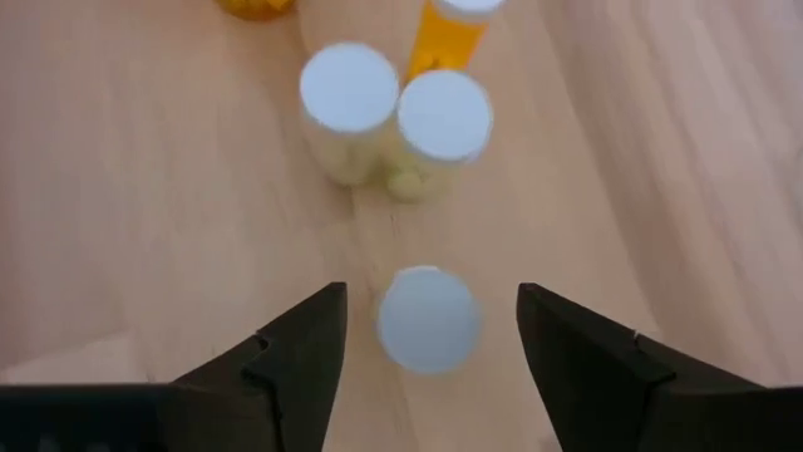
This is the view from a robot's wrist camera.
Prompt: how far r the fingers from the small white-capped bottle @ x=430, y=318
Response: 0.3in.

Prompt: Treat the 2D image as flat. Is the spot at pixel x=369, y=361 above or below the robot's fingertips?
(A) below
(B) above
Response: (A) below

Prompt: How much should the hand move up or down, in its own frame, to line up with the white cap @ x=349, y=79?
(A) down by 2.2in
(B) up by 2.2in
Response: (B) up by 2.2in

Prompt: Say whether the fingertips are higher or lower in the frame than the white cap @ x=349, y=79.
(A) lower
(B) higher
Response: (A) lower

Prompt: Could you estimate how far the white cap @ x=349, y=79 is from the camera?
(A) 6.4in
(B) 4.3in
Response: (B) 4.3in

